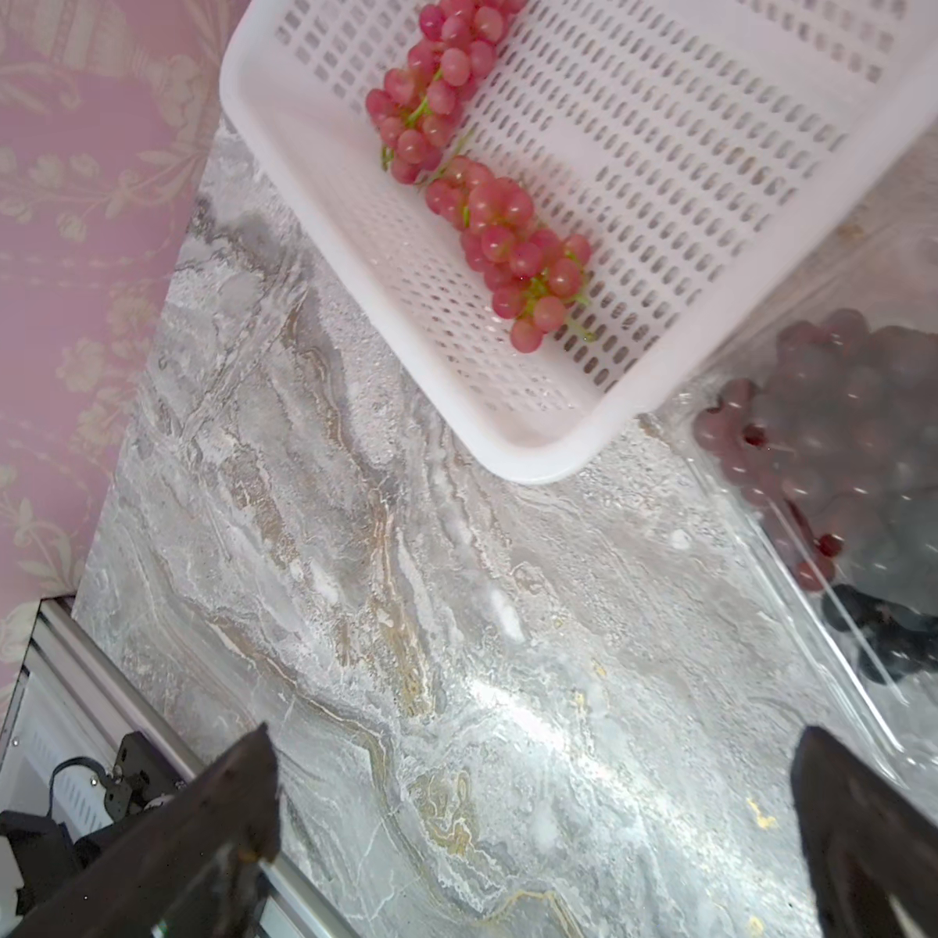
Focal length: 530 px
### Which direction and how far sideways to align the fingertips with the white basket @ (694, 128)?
Maybe 0.09 meters right.

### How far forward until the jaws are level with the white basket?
It's 0.29 meters.

